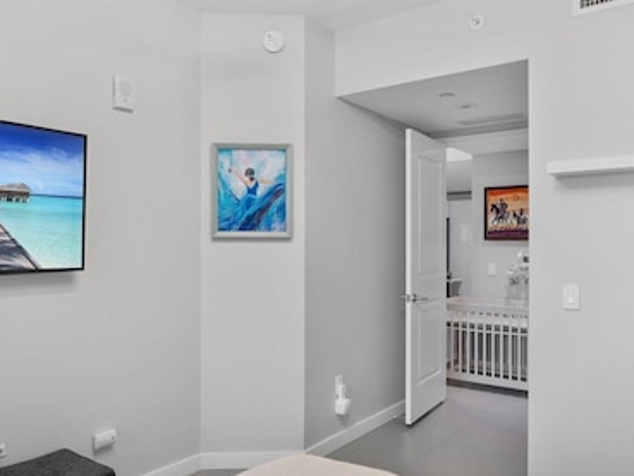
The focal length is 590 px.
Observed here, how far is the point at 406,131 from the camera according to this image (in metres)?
4.42

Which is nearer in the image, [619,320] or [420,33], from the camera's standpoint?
[619,320]

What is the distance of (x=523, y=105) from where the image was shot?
13.9 ft

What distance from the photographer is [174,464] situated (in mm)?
3197

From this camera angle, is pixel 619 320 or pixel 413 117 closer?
pixel 619 320

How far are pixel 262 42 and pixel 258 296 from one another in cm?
150

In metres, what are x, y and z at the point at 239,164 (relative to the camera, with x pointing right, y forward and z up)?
(-0.46, 3.39, 0.43)

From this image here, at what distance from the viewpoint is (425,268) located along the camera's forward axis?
14.8ft

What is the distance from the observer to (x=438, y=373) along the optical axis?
16.2 ft

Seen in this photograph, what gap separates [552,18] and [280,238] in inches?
70.7

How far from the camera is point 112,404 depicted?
2857 millimetres

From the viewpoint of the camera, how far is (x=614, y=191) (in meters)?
2.96

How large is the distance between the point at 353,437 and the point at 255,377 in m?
0.95

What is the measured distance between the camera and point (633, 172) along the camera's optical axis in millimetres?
2908

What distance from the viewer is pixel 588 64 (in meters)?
3.02

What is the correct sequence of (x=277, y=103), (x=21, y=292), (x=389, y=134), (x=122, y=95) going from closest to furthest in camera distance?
(x=21, y=292) → (x=122, y=95) → (x=277, y=103) → (x=389, y=134)

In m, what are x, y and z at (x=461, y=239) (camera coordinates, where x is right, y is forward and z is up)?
(1.99, 8.68, -0.02)

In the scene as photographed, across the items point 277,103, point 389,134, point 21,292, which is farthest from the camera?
point 389,134

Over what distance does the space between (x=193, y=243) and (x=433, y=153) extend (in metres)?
2.19

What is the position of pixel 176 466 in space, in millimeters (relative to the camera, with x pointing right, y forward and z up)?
(-793, 3203, -1277)

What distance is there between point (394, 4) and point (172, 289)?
207 cm

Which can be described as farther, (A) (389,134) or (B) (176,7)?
(A) (389,134)

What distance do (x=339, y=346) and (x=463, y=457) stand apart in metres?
0.99
